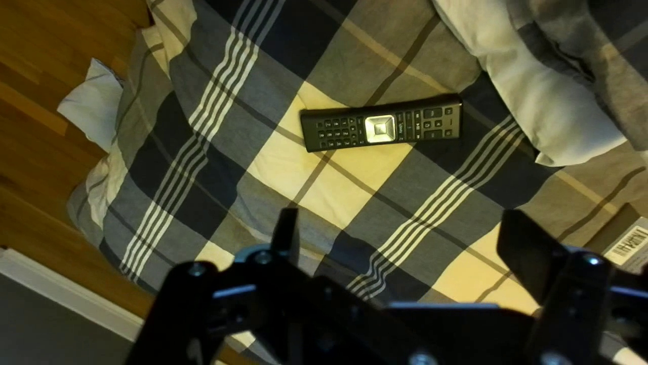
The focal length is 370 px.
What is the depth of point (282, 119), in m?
0.455
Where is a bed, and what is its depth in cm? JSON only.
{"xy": [284, 175], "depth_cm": 49.7}
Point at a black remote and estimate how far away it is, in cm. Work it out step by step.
Position in the image: (328, 132)
Edges: (302, 130), (462, 115)
Apparent size = √((462 - 302)² + (130 - 115)²) = 161 px
Physical size ≈ 18.8 cm
Depth = focal length · physical size / apparent size = 370 · 18.8 / 161 = 43.2 cm
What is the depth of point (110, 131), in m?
1.189
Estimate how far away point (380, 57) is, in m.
0.409
